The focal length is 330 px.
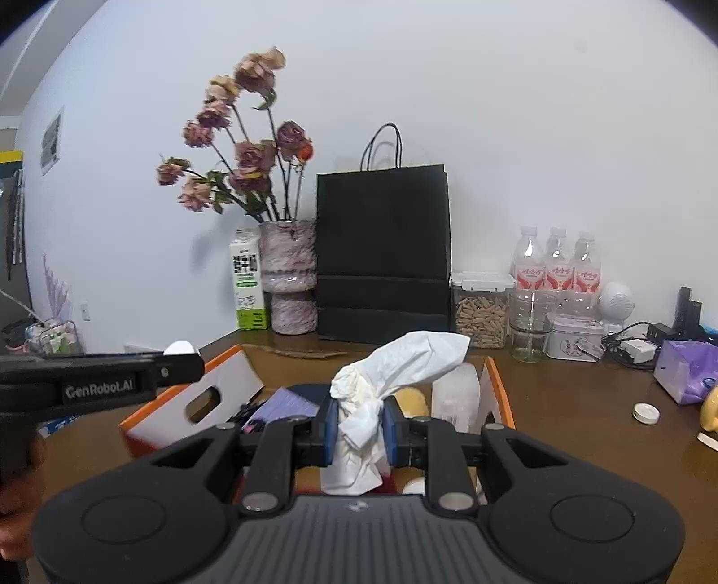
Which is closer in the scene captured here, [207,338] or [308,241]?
[308,241]

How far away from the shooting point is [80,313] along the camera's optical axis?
1.286m

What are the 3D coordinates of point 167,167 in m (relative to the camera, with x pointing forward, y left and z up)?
(0.600, 0.434, 0.351)

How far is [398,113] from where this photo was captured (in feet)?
2.015

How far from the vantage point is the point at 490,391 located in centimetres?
32.7

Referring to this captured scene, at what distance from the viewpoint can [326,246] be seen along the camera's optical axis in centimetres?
64.2

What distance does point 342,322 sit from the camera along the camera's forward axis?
66.7 cm

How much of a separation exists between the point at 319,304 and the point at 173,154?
719 millimetres

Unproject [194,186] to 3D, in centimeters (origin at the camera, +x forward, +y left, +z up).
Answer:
(57.3, 33.3, 27.6)

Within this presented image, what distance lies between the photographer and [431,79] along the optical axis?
566 mm

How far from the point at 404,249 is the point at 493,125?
13.28 inches

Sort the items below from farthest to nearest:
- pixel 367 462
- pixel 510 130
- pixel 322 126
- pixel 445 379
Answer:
pixel 322 126 > pixel 510 130 > pixel 445 379 > pixel 367 462

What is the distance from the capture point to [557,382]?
1.461ft

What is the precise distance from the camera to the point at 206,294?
927 mm

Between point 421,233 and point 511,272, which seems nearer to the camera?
point 421,233

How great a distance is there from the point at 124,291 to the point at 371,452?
134.9 centimetres

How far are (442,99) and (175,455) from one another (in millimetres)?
748

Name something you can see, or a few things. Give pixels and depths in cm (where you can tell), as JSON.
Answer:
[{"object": "small white lid", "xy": [646, 412]}, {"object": "tin", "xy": [576, 344], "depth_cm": 50.4}, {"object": "crumpled white tissue", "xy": [395, 364], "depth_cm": 14.4}]
